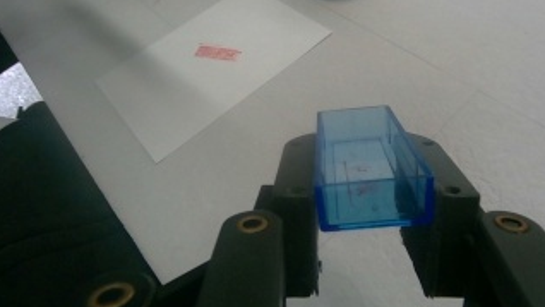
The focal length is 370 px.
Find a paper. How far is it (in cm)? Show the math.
Position in the image: (196, 72)
Opposite edges: (127, 121), (286, 5)
Span in pixels = sqrt((286 - 127)^2 + (121 - 5)^2) = 197 px
True span: about 14.5 cm
Distance = focal length * true span / span in pixels = 370 * 14.5 / 197 = 27.2 cm
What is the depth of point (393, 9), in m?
0.273
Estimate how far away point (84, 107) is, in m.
0.262
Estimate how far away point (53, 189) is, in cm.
23.0
